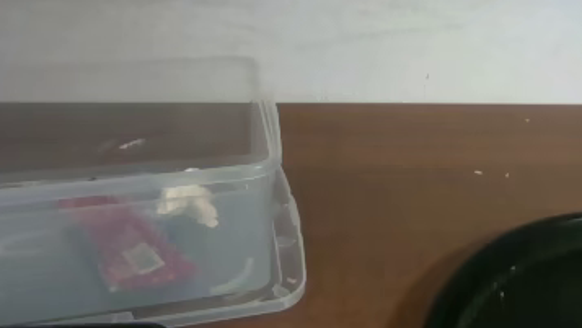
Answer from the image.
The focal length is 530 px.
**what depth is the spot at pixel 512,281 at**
34.2 cm.

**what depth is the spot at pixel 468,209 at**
42.4 cm.

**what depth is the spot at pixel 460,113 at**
59.0 cm.

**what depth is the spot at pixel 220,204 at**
29.2 cm.

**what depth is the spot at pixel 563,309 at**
31.9 cm.

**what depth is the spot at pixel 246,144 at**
52.7 cm.

